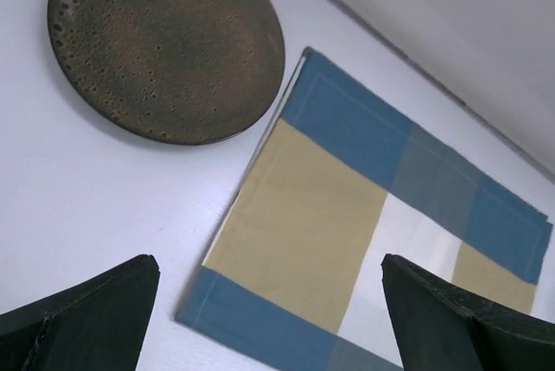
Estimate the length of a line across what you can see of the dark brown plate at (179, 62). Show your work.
True size ≈ 23.3 cm
Opposite edges: (60, 64), (284, 64)
Size in pixels = 284 - 60 = 224 px
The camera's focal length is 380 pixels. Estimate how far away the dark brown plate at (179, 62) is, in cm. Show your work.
Depth = focal length * true size / size in pixels = 380 * 23.3 / 224 = 39.5 cm
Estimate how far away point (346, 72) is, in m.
0.492
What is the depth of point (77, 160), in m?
0.367
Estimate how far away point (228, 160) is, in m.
0.422
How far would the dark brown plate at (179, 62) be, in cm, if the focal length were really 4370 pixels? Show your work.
Depth = focal length * true size / size in pixels = 4370 * 23.3 / 224 = 454.6 cm
